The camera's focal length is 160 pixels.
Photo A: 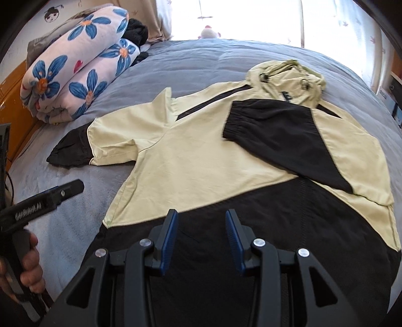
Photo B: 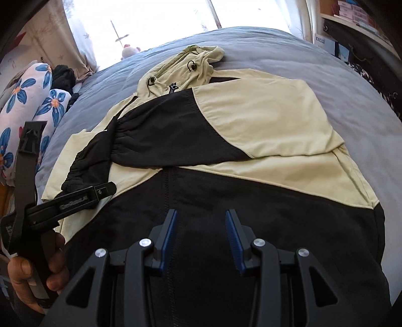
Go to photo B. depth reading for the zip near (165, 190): 19.1 cm
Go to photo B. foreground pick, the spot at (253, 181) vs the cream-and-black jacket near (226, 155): The spot at (253, 181)
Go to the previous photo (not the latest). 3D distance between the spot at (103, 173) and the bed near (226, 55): 63.2 cm
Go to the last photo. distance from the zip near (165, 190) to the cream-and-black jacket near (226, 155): 8.9 cm
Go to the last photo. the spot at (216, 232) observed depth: 14.4 cm
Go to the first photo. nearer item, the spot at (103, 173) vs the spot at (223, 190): The spot at (223, 190)
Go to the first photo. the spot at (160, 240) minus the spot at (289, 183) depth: -11.2 cm
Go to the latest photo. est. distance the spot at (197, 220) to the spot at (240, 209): 4.7 cm
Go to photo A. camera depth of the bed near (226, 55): 50.6 cm
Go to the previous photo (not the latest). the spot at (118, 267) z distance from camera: 6.2 cm
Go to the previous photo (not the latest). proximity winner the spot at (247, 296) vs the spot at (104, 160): The spot at (247, 296)
